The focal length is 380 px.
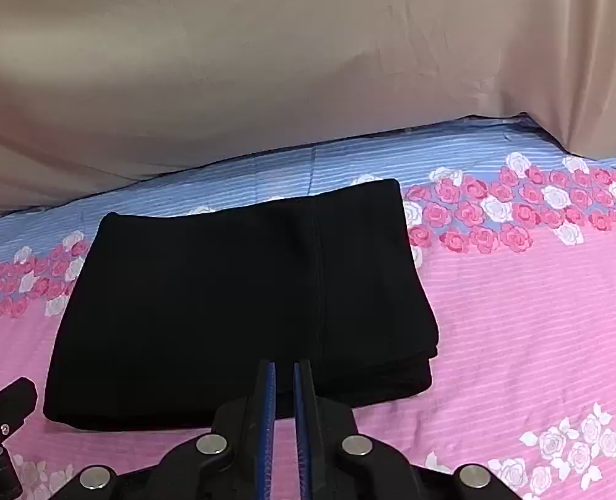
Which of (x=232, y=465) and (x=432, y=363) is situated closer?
(x=232, y=465)

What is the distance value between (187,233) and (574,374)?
0.362m

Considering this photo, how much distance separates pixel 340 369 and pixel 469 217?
0.227m

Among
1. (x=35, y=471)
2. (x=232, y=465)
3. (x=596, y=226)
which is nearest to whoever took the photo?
(x=232, y=465)

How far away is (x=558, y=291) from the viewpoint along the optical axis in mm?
293

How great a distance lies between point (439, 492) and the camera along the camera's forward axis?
6.0 cm

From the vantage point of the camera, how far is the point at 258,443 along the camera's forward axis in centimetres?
7.3

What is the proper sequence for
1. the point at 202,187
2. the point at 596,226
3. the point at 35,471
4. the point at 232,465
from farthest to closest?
the point at 202,187 → the point at 596,226 → the point at 35,471 → the point at 232,465

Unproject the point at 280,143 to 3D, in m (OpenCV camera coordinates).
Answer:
(-0.031, -0.124, 0.431)

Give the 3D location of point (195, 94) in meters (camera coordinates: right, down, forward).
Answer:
(-0.102, -0.146, 0.323)

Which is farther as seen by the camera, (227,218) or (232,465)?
(227,218)

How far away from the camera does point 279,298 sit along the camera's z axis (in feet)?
0.915

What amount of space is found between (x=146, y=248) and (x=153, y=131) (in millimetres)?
126

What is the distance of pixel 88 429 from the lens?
0.848 feet

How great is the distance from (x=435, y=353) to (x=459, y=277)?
11.6cm

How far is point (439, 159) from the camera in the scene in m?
0.422

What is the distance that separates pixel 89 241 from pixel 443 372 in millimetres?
439

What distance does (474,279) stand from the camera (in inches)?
12.46

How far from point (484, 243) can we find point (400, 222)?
0.111m

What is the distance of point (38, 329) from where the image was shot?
0.351 m

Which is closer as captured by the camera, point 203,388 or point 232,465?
point 232,465

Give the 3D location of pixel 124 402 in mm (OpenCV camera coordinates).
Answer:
(-134, 111, 239)

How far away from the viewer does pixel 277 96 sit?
0.339m
